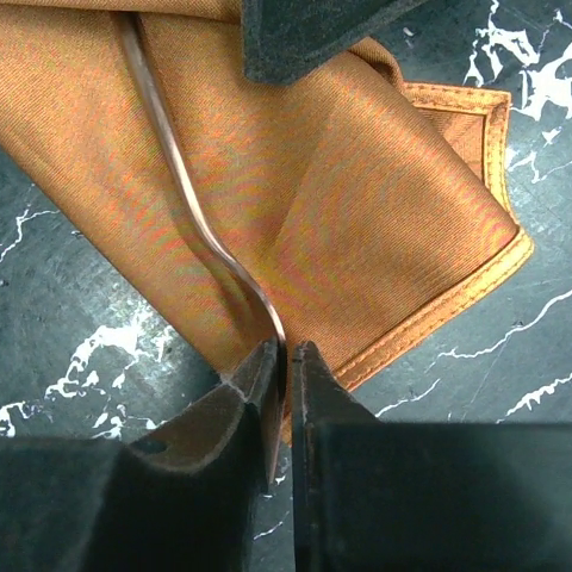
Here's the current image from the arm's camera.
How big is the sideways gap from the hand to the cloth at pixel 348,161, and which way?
right by 1.9cm
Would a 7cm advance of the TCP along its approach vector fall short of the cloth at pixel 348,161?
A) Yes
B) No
B)
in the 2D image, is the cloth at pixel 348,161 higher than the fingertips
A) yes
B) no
A)
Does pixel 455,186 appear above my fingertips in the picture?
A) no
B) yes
B)
